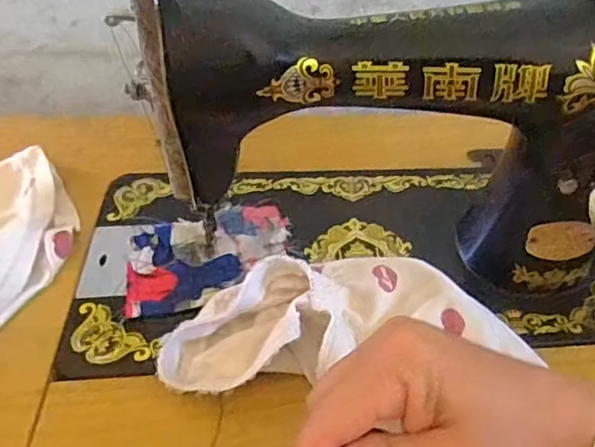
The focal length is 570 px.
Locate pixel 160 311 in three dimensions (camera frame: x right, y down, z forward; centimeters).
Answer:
(-8.3, 5.6, 37.3)

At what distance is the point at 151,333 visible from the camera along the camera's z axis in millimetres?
364

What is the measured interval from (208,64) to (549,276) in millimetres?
250

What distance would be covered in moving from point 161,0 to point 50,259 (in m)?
0.20

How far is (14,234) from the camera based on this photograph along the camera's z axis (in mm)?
388

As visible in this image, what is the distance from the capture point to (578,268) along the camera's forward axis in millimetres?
362

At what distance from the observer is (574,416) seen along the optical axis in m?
0.21

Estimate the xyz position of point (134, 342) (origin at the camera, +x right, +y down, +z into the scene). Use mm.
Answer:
(-95, 72, 361)

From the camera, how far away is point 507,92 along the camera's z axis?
27.8 centimetres

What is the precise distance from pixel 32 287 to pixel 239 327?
5.30 inches

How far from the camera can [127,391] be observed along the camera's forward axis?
1.124ft

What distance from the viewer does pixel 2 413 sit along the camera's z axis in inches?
13.19

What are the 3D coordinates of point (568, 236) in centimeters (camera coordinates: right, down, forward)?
(17.1, 0.8, 33.9)

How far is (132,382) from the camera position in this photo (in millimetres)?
346

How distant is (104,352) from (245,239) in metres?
0.11

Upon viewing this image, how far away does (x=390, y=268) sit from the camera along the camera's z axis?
1.138 ft

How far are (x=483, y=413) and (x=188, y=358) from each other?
0.634 ft
